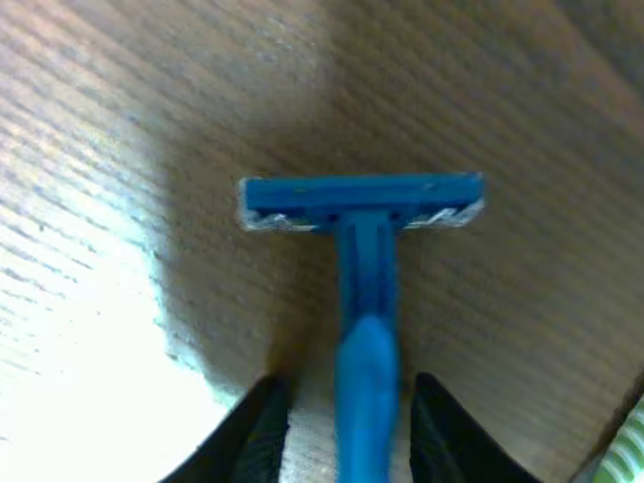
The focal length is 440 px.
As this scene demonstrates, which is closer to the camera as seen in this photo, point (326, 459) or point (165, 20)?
point (165, 20)

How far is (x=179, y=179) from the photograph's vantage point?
0.271ft

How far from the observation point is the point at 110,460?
0.329 feet

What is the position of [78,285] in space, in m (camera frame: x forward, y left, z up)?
(0.088, 0.048, -0.009)

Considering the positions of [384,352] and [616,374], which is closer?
[384,352]

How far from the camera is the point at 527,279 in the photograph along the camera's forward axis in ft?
0.302

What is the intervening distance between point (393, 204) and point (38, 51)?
66 millimetres

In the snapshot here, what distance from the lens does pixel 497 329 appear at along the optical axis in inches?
3.75

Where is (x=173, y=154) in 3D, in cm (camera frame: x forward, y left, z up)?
(8.1, 2.7, 1.6)

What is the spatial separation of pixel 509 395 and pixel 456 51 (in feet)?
0.252

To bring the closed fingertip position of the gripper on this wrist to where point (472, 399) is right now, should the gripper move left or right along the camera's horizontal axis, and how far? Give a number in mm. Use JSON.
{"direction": "right", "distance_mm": 33}

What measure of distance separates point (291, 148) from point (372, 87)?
0.018 meters

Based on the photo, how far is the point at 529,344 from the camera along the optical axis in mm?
97

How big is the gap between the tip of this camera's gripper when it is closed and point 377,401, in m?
0.018

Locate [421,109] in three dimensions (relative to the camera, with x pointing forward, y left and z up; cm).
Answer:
(8.1, -1.9, 2.5)

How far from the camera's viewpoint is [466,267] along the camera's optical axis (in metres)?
0.091

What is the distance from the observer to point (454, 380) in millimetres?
99

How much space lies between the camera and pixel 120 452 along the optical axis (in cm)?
10.0

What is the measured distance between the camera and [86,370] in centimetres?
9.3

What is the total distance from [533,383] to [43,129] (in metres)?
0.115

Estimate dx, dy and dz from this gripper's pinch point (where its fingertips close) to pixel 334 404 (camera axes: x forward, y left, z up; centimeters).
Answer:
(0.4, -0.1, -0.3)

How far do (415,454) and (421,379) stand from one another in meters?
0.016

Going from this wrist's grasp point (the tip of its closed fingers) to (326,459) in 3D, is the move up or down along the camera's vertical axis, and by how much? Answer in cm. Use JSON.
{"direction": "down", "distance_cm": 1.8}

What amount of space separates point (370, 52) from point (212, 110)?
0.030 meters

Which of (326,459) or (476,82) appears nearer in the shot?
(476,82)
